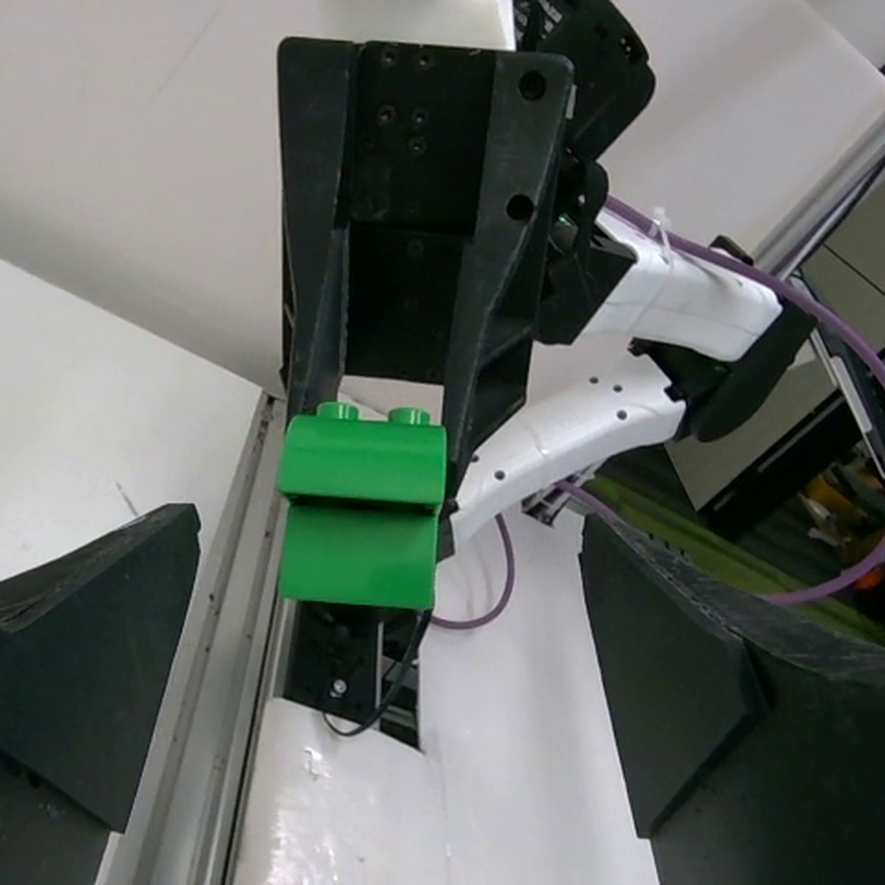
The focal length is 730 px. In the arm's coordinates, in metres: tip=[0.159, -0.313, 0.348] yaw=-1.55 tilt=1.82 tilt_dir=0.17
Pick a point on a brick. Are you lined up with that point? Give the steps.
Brick: pixel (356, 507)
Spot straight below the gripper: (383, 529)
Error right in the picture ≈ -0.007 m
Error up in the picture ≈ 0.002 m
Picture right, in the arm's axes = (cos(yaw), sin(yaw)) = (cos(-1.55), sin(-1.55)) = (0.021, -1.000)
Picture up, in the arm's axes = (-sin(yaw), cos(yaw)) = (1.000, 0.021)
Move = error right × picture right + error up × picture up = -0.007 × (0.021, -1.000) + 0.002 × (1.000, 0.021) = (0.002, 0.007) m
Goal = tip + move = (0.159, -0.313) + (0.002, 0.007) = (0.161, -0.306) m
Distance to move = √(0.002² + 0.007²) = 0.007 m
Lined up (within 0.02 m)? 0.007 < 0.02, so yes
